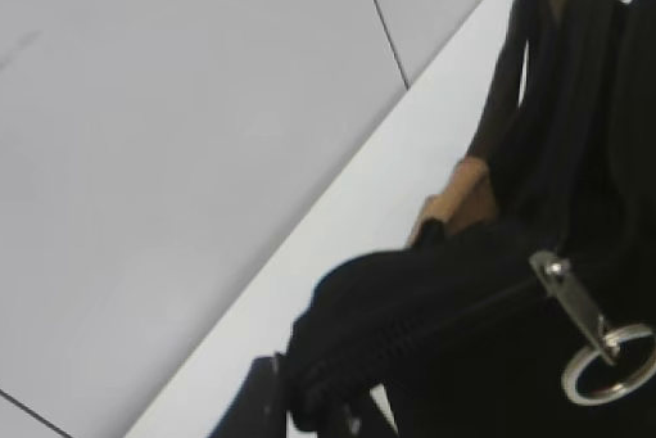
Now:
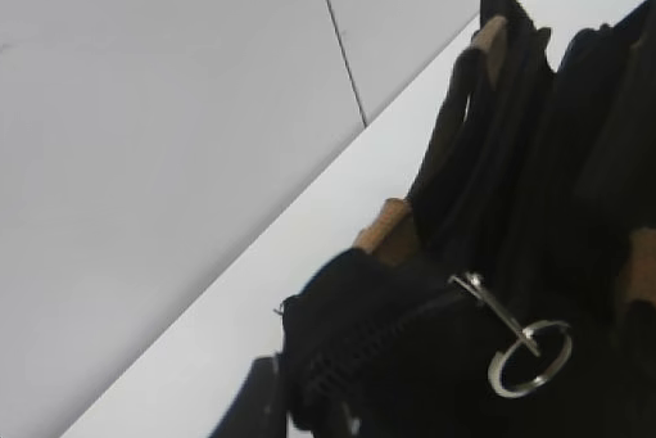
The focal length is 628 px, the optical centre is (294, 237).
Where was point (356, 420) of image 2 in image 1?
on the gripper
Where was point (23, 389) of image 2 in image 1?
[87, 386]
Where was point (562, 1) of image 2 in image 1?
out of view
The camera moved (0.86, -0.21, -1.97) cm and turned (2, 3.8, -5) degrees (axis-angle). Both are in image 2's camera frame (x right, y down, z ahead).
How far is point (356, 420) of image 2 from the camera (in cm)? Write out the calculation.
Match in image 1: it moves with the camera, so can't triangulate
Estimated depth ≈ 9.3 cm
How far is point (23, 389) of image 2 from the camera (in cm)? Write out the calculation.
Match in image 1: (87, 386)
Lens distortion: small
Without the rotation = (87, 386) rotated by (-2, -3.8, 5) degrees = (24, 392)
Shift in y = 392 − 389 = 3 px, too small to triangulate
Estimated depth ≈ 42.5 cm
